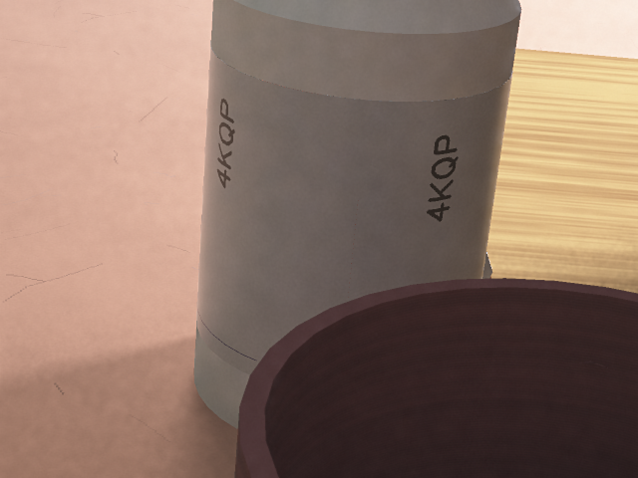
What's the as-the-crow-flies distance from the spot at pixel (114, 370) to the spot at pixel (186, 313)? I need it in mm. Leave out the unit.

35

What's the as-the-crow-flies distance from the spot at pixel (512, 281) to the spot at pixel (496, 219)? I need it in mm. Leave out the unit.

224

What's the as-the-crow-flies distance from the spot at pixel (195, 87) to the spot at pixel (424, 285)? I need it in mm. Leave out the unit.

340

